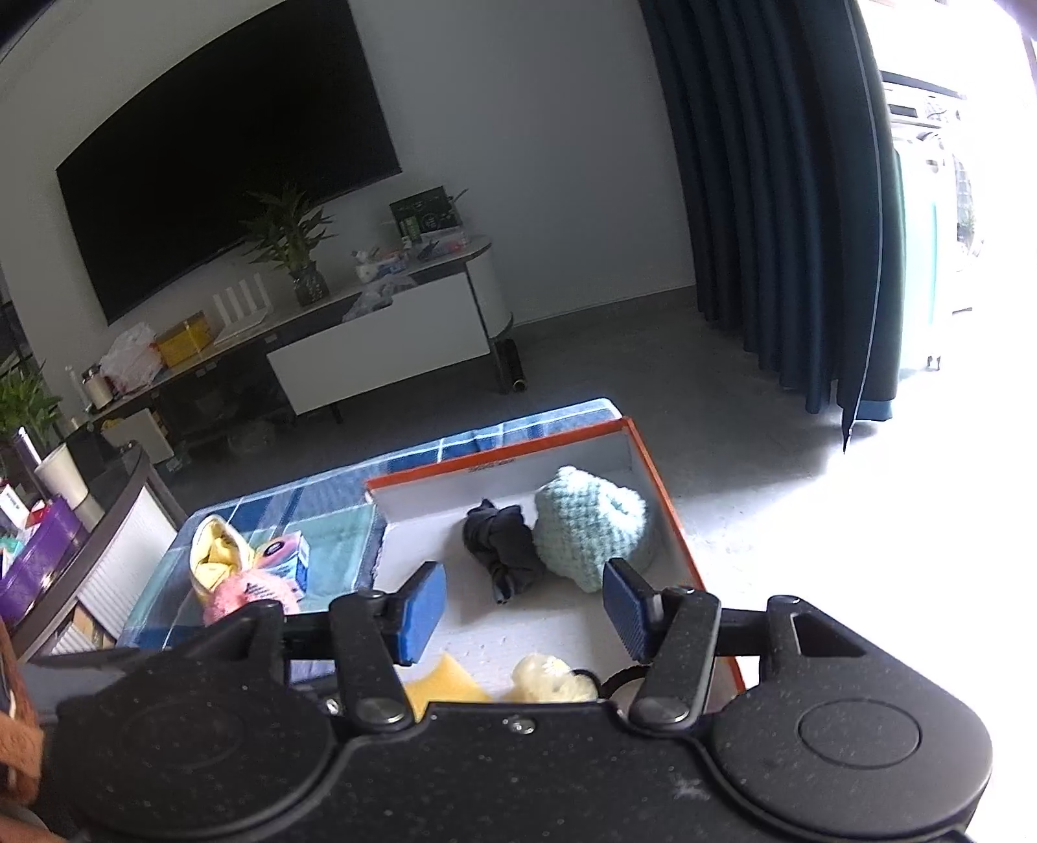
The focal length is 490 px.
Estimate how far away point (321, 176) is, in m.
1.242
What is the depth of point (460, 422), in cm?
136.8
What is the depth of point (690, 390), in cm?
118.9
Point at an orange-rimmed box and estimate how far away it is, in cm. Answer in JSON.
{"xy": [675, 519], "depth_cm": 27.3}
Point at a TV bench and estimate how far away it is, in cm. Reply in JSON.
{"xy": [376, 338], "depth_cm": 119.4}
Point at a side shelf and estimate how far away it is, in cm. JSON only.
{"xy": [128, 549], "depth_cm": 61.0}
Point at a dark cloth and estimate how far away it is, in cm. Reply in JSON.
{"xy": [503, 548], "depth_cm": 31.3}
